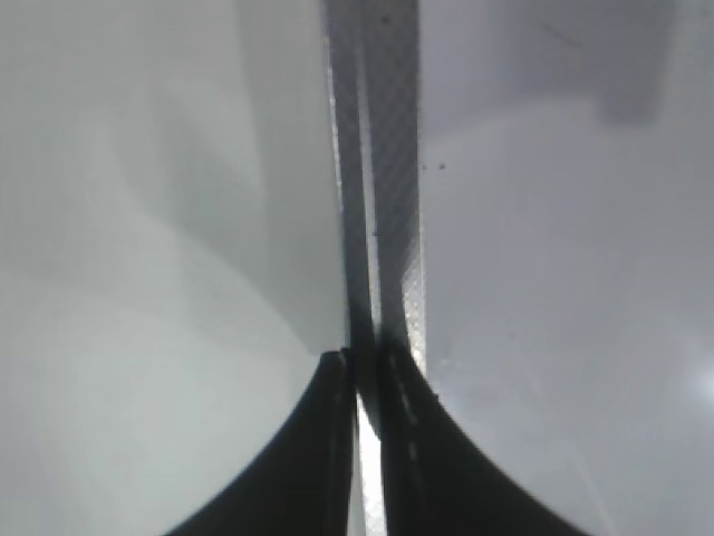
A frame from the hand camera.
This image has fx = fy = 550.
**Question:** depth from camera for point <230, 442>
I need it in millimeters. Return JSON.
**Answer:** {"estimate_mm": 151}

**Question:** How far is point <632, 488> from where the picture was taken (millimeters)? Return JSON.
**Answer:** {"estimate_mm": 165}

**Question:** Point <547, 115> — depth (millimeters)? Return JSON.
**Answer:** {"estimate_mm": 121}

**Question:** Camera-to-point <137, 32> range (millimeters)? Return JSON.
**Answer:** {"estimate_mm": 110}

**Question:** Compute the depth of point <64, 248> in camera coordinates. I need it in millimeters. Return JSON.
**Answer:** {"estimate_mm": 127}

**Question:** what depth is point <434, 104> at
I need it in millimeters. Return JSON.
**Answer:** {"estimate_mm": 118}

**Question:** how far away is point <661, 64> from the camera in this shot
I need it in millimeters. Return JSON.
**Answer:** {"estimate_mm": 118}

